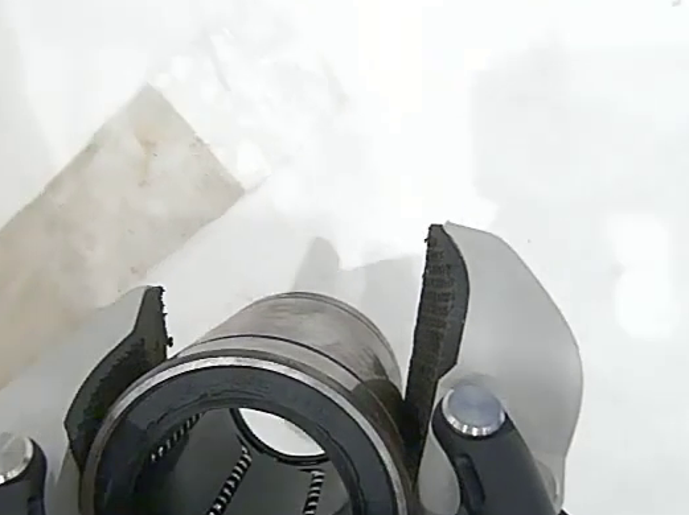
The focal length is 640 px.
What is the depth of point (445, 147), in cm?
16.9
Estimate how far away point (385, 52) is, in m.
0.173
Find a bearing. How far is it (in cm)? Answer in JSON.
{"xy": [246, 507], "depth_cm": 11.1}
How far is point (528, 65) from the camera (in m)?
0.162
